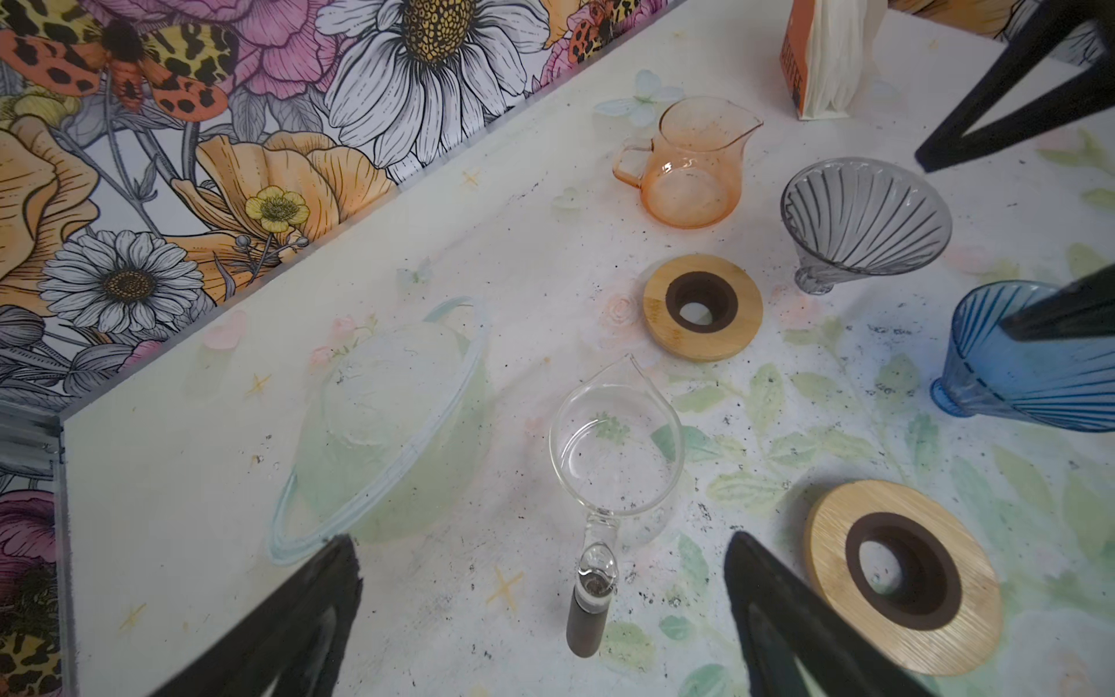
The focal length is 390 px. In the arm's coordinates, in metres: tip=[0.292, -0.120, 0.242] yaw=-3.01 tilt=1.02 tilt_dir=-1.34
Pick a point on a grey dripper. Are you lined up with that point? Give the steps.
Grey dripper: at (866, 219)
Spot straight below the gripper: (583, 576)
Offset right in the image: about 0.249 m
Offset up in the image: about 0.238 m
Image right, in the arm's axes = (cos(yaw), sin(yaw)) = (cos(-3.01), sin(-3.01)) = (-0.991, -0.131)
Image up, in the arm's axes = (-sin(yaw), cos(yaw)) = (0.131, -0.991)
Move = offset right * image right + offset up * image up = 0.249 * (-0.991, -0.131) + 0.238 * (0.131, -0.991) = (-0.216, -0.268) m
New position = tip + move = (0.292, -0.120) + (-0.216, -0.268) = (0.076, -0.388) m
Length of the move = sqrt((-0.216)^2 + (-0.268)^2) = 0.344 m
Lined up (within 0.02 m)? 0.344 >= 0.02, so no
